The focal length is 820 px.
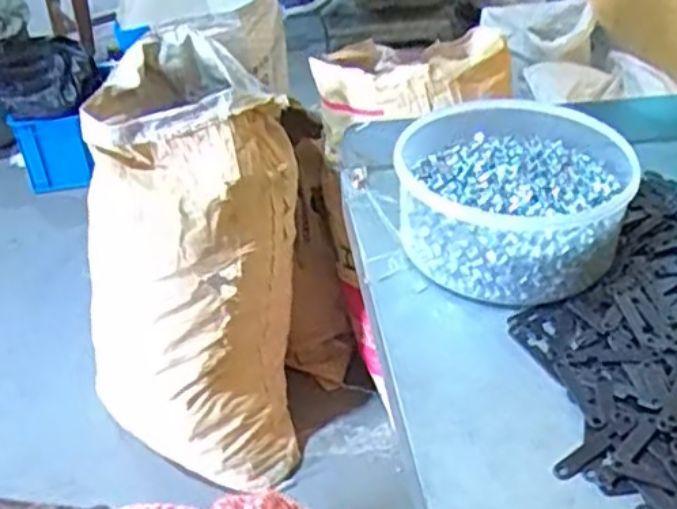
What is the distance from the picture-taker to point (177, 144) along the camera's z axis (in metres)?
1.223

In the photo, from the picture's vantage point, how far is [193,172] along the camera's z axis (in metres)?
1.247

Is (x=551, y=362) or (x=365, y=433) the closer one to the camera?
(x=551, y=362)

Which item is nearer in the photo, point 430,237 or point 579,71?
point 430,237

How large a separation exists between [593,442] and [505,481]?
50 mm

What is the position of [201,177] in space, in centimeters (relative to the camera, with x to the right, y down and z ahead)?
(-20.7, -11.6, 124.9)

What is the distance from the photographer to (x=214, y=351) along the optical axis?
130.8 cm

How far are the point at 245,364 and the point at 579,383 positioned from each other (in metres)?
0.962

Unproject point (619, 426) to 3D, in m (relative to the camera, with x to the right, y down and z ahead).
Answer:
(0.142, 0.087, 0.414)

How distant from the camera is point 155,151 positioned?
4.041 ft

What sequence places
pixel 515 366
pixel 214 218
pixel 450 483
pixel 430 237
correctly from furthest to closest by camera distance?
pixel 214 218
pixel 430 237
pixel 515 366
pixel 450 483

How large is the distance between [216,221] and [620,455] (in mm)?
892

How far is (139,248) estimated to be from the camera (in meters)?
1.264

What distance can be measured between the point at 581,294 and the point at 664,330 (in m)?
0.055

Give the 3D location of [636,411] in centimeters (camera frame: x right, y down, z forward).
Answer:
(15.3, 8.0, 41.9)

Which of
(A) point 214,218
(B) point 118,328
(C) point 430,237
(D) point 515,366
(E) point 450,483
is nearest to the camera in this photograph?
(E) point 450,483

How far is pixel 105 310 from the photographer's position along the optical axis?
1423 millimetres

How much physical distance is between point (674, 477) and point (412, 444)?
12.5 centimetres

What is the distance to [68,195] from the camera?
2.094 m

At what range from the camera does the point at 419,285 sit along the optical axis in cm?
52.4

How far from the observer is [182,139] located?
1.222m

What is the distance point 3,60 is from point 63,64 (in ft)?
0.455

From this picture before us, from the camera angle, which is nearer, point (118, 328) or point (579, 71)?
point (118, 328)
